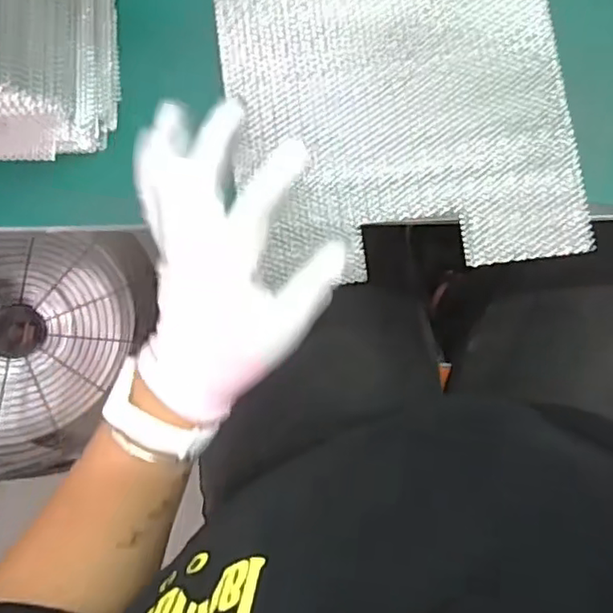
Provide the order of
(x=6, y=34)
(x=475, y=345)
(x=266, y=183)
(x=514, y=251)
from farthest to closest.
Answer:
(x=475, y=345)
(x=514, y=251)
(x=6, y=34)
(x=266, y=183)

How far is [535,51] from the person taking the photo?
0.42 m

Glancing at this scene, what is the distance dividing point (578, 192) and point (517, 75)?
0.10m

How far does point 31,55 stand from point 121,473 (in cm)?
26.4

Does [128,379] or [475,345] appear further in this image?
[475,345]

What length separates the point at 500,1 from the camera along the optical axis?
42.1 cm

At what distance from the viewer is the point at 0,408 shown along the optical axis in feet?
3.12

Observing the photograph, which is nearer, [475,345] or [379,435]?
[379,435]

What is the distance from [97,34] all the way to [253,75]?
122 millimetres

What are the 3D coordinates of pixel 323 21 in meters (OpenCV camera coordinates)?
(0.013, -0.218, 0.442)

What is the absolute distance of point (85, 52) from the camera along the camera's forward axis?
438mm

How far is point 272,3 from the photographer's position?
1.460 feet

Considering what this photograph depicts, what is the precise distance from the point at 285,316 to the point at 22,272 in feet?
2.34

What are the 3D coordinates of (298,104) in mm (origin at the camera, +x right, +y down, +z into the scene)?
(-5, -151, 442)

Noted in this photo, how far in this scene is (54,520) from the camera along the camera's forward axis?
0.40 meters

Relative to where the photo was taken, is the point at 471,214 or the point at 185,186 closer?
the point at 185,186

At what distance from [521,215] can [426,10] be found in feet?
0.56

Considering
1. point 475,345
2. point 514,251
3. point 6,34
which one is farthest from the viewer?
point 475,345

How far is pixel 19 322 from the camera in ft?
3.13

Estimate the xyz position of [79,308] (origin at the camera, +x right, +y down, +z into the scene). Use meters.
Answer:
(-0.350, -0.002, 0.990)

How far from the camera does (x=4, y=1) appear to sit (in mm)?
351

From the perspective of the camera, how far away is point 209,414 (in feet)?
1.21

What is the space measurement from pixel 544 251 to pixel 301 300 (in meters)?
0.19
